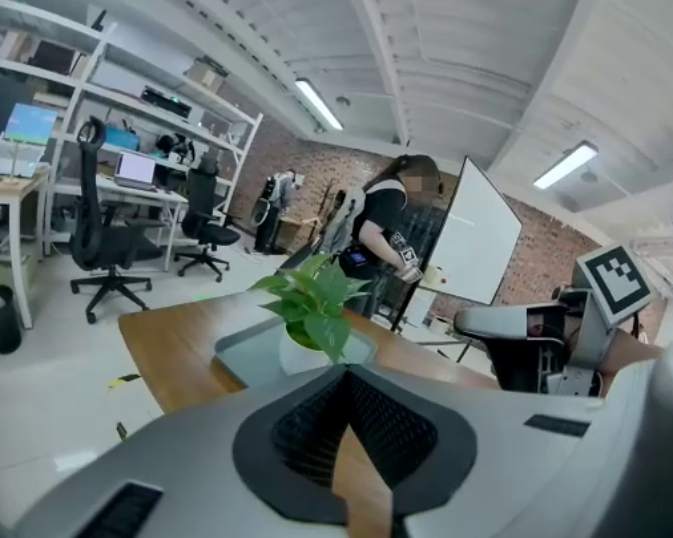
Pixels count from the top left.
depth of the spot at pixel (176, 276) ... 1702 millimetres
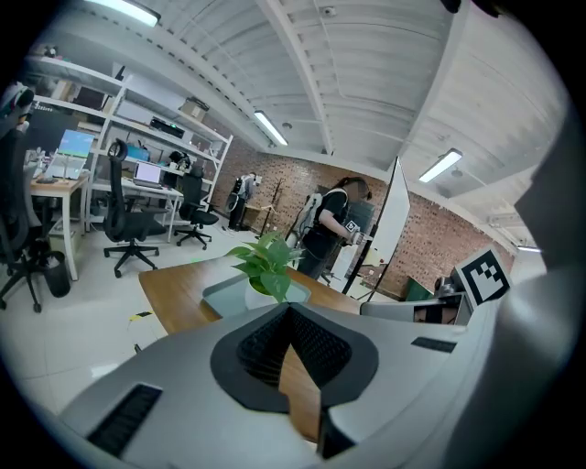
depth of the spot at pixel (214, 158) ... 2242 millimetres
